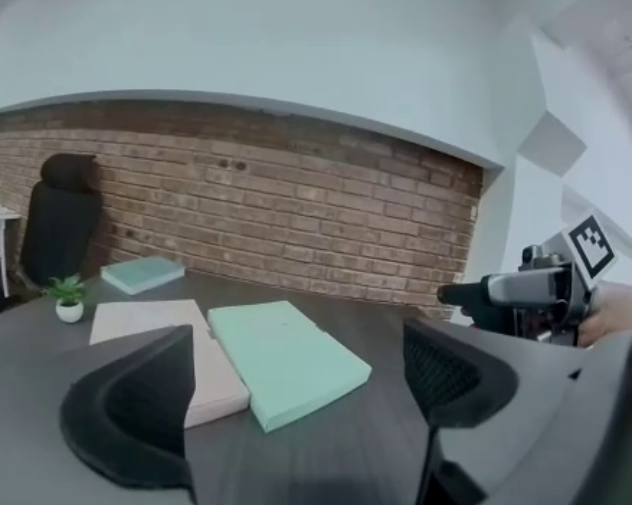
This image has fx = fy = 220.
dist the pink folder at (140, 322) to pixel (324, 320): 50.9 cm.
camera-to-pink folder at (140, 322) distance: 37.6 cm.
pixel (144, 180) camera distance: 72.4 cm.
